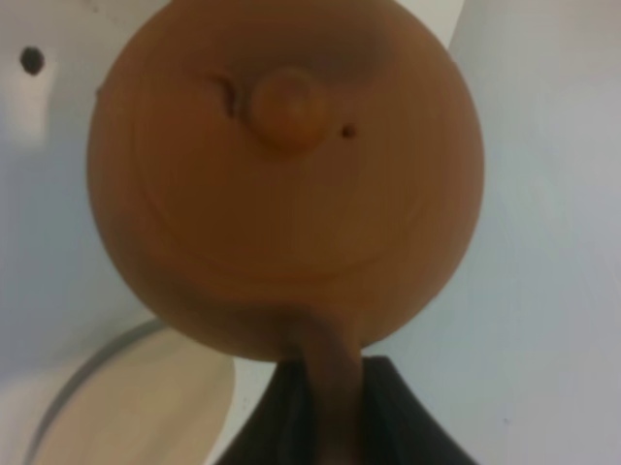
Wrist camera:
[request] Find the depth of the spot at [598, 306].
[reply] 0.388m
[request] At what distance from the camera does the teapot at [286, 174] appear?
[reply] 0.132m
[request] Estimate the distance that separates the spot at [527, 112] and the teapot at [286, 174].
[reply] 0.314m
